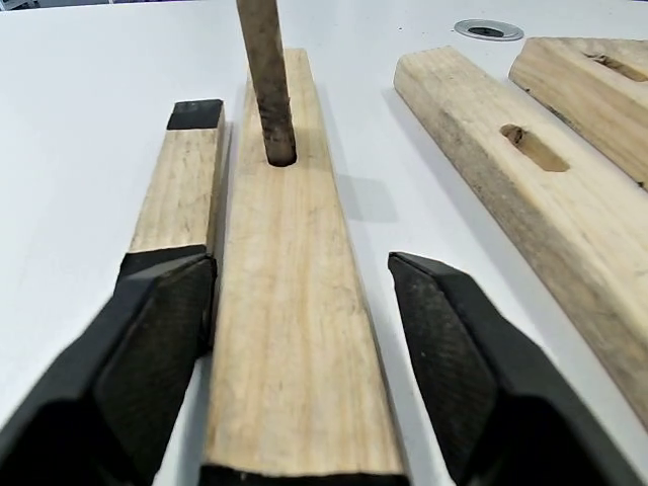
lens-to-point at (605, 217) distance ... 10 centimetres
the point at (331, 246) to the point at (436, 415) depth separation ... 3 centimetres
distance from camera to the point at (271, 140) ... 12 centimetres
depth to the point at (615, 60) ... 18 centimetres
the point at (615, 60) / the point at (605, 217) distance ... 15 centimetres
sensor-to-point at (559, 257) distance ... 10 centimetres
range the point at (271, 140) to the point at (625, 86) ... 18 centimetres
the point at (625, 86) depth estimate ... 15 centimetres
